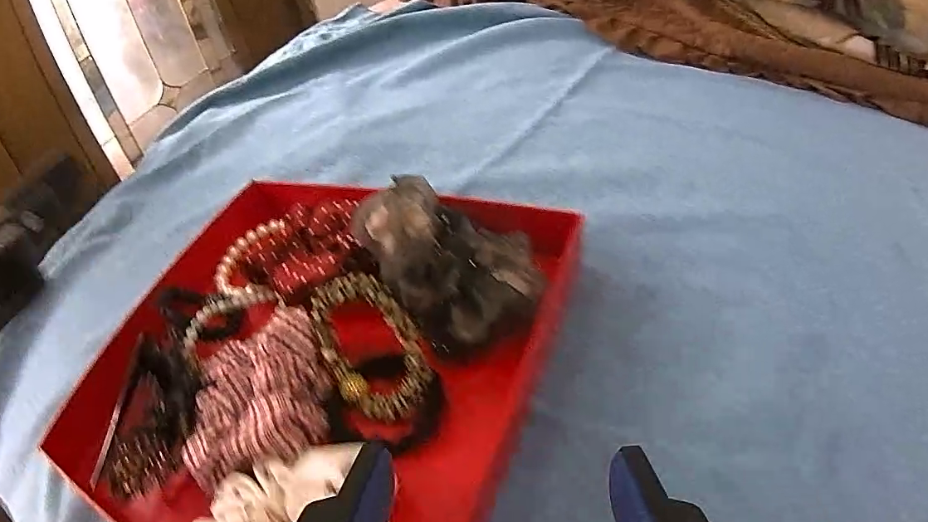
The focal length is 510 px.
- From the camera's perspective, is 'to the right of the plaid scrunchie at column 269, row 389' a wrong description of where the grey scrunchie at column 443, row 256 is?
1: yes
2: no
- 2
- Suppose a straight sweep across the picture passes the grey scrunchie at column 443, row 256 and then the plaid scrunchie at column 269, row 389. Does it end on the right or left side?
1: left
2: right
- 1
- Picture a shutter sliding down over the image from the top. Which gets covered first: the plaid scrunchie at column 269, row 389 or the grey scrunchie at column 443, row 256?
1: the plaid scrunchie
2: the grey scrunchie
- 2
